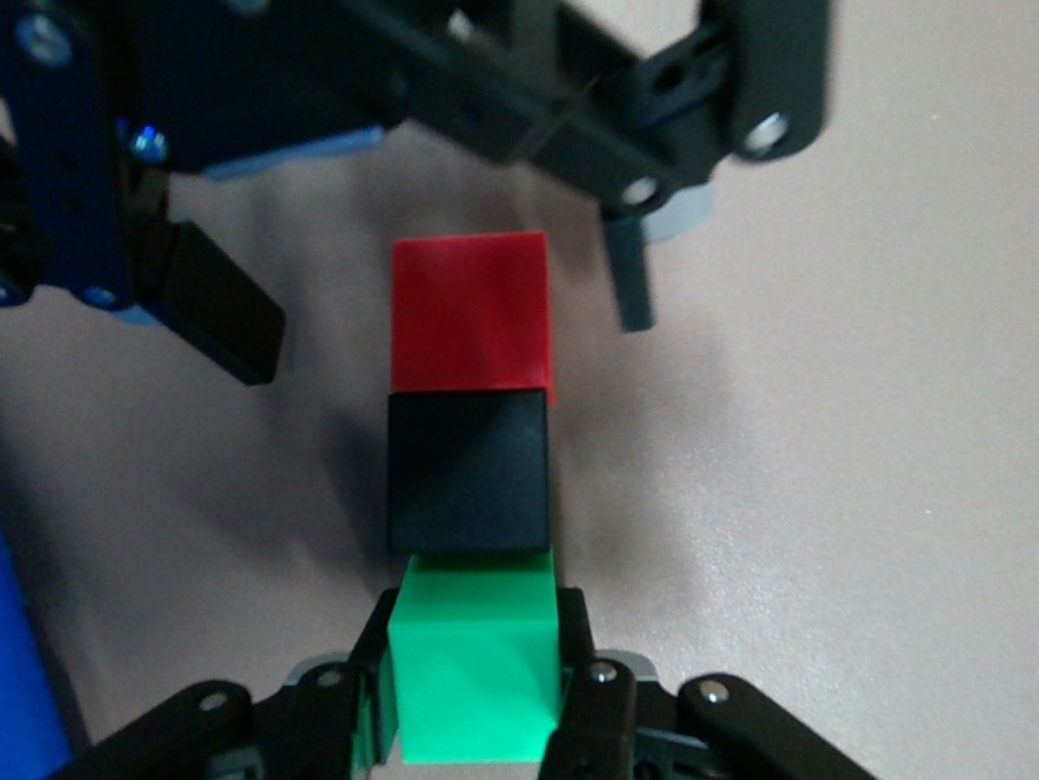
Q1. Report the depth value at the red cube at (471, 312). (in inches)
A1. About 5.3 inches

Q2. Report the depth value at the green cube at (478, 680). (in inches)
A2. About 4.8 inches

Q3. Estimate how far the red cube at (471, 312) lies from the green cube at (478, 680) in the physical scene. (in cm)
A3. About 7.4 centimetres

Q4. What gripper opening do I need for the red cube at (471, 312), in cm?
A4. About 3.4 centimetres

